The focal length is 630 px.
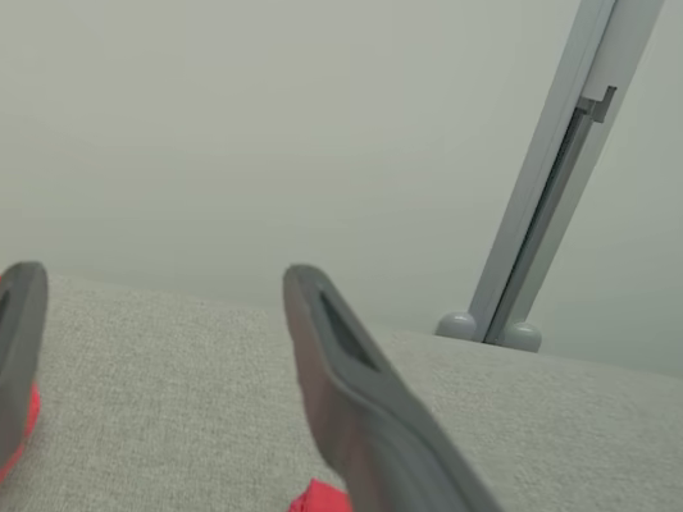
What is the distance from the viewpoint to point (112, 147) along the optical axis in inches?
24.85

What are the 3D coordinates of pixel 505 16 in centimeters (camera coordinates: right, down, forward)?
(14.6, -22.0, 61.9)

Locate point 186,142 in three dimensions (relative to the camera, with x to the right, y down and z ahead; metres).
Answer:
(-0.159, -0.118, 0.638)

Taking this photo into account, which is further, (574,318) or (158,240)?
(574,318)

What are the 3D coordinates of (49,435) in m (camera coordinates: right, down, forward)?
(-0.126, 0.080, 0.256)

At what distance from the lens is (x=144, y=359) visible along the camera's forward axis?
1.077 ft

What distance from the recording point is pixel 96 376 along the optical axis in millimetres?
301

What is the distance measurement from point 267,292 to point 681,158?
0.429 meters

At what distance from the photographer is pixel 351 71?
2.051 feet

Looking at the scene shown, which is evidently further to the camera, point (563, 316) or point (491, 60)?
point (563, 316)

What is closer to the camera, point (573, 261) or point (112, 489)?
point (112, 489)

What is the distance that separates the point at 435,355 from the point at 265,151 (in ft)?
1.039

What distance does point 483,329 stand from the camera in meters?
0.766

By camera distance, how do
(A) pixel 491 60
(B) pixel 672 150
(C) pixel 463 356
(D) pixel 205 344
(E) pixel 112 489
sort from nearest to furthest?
(E) pixel 112 489
(D) pixel 205 344
(C) pixel 463 356
(A) pixel 491 60
(B) pixel 672 150

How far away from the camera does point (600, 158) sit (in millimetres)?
690

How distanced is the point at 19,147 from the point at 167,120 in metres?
0.168

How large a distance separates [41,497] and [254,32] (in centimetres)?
48.5

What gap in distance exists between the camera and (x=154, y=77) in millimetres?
605

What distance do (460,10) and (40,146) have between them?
0.439 m

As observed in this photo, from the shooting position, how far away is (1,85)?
1.937 feet

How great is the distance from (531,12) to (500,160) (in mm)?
141

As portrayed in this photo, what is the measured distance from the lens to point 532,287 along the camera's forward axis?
2.454 ft

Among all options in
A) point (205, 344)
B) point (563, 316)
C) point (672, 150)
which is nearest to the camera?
point (205, 344)
